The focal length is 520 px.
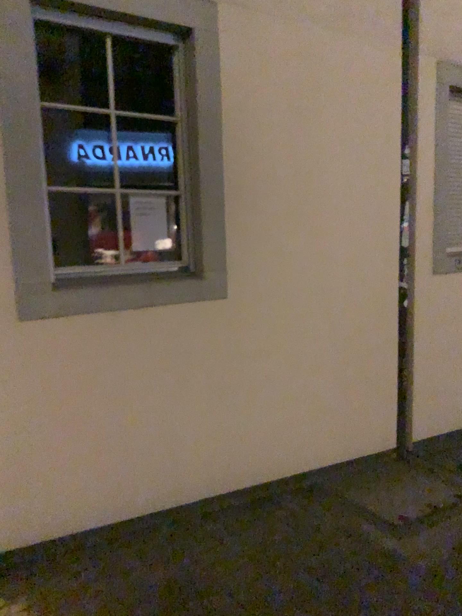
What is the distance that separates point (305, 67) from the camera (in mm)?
3053

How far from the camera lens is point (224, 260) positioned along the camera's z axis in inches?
112

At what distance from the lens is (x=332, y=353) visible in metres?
3.40

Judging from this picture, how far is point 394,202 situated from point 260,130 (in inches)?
49.9

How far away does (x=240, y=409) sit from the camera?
3008 millimetres

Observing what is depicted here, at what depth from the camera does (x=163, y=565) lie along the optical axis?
2363mm

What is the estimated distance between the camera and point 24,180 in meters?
2.22

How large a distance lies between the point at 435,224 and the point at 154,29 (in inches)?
95.1

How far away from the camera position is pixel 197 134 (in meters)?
2.70

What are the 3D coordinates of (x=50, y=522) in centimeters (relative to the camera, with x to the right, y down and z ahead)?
(-84, 104, 242)

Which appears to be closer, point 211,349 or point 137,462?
point 137,462

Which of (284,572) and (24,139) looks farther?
(284,572)

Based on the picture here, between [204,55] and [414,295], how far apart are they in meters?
2.26

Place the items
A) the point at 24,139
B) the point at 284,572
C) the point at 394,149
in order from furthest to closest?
1. the point at 394,149
2. the point at 284,572
3. the point at 24,139

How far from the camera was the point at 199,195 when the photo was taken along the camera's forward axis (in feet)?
8.96

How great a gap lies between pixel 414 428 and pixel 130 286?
262 centimetres

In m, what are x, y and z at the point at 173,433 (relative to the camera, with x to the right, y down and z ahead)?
(-0.30, 0.71, 2.76)

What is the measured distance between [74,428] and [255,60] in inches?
85.2

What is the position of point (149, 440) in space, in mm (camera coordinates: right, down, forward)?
(-421, 725, 2684)

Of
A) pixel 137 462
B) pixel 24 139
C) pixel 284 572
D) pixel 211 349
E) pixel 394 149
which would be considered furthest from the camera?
pixel 394 149

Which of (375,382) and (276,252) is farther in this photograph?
(375,382)

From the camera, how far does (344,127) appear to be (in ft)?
10.8

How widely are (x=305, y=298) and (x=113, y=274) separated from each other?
1.24 metres
